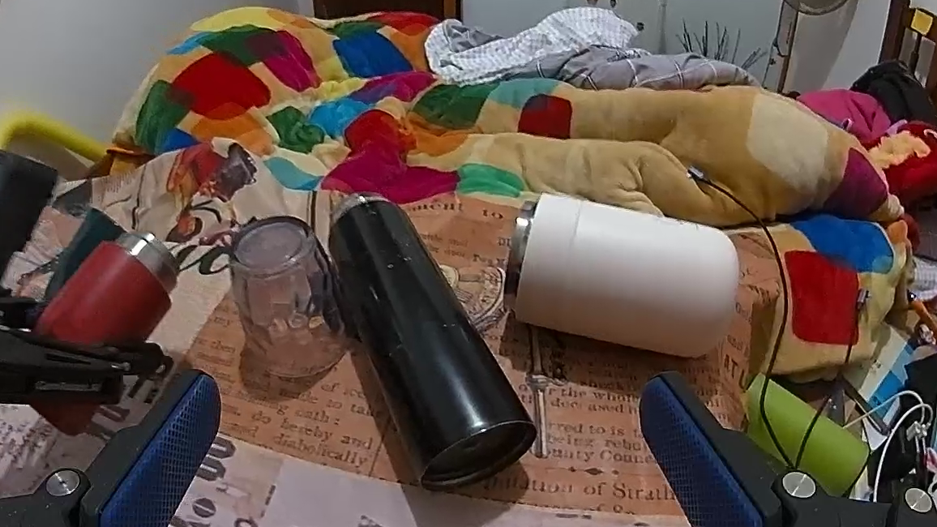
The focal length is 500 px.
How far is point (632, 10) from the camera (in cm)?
149.9
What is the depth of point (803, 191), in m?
0.501
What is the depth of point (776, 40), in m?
1.405
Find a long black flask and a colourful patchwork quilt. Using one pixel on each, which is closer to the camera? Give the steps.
Long black flask: pixel (461, 419), depth ~ 21.0 cm
Colourful patchwork quilt: pixel (340, 104), depth ~ 84.2 cm
Comparison: 21.0 < 84.2
Closer: long black flask
